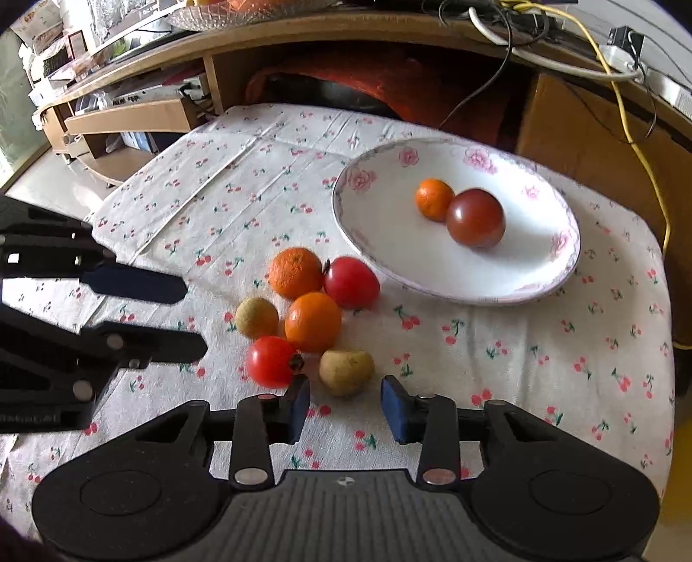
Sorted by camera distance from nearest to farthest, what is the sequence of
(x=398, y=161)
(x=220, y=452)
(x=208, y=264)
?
(x=220, y=452), (x=208, y=264), (x=398, y=161)

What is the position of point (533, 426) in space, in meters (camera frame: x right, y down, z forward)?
(0.049, 0.032, 0.071)

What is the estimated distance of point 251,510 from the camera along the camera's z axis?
1.71 inches

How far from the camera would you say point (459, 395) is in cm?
16.1

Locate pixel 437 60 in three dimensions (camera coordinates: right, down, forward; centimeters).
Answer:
(12.2, -33.3, 33.1)

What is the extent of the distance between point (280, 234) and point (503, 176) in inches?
7.72

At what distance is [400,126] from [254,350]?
0.922 feet

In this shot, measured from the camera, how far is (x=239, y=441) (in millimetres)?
71

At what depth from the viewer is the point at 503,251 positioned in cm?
20.8

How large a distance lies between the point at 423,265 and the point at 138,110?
519 millimetres

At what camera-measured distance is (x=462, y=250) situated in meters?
0.211

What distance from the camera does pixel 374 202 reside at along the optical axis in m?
0.236

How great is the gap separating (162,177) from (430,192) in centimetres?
28.1

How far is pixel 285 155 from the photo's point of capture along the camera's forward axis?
0.974ft

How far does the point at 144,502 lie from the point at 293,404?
0.069m

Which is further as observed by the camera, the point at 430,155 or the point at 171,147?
the point at 171,147

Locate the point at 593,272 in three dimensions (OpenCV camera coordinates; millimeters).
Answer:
(195, -26, 200)

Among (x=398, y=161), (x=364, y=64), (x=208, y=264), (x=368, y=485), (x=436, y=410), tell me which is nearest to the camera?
(x=368, y=485)

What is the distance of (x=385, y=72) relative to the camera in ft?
1.040

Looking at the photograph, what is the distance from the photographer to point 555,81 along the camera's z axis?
7.62 inches

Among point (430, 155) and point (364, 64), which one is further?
point (364, 64)

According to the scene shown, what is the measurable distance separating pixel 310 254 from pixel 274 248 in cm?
5.0

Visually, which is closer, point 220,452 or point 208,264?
point 220,452
